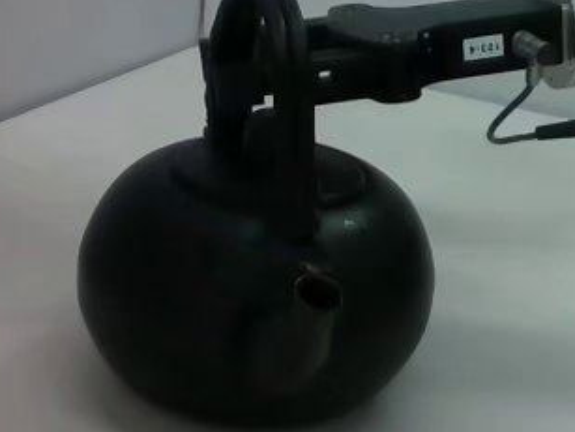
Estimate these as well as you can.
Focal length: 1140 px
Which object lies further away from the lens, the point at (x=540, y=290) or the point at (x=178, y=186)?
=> the point at (x=540, y=290)
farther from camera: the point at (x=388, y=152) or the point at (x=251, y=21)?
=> the point at (x=388, y=152)
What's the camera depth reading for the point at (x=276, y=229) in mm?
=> roughly 377 mm
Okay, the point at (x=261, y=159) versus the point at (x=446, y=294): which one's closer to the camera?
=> the point at (x=261, y=159)
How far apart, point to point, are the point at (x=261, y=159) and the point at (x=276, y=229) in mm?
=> roughly 34 mm
